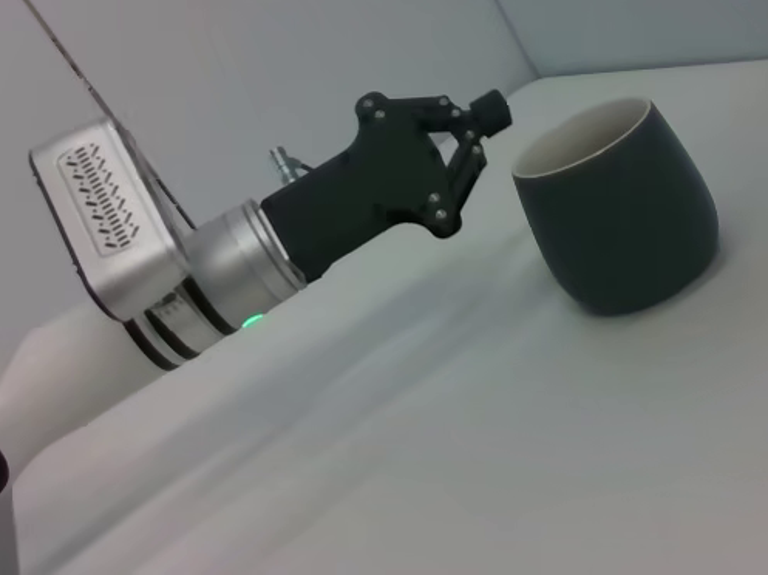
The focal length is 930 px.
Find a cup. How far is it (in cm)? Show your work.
Pixel: (614, 195)
Endpoints: (539, 248), (696, 169)
Apparent size = sqrt((696 - 539)^2 + (248 - 169)^2) = 176 px
Physical size ≈ 8.9 cm
Depth = focal length * physical size / apparent size = 930 * 8.9 / 176 = 47.0 cm
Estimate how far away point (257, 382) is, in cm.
63.5
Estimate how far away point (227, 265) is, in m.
0.438
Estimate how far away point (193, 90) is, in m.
0.816
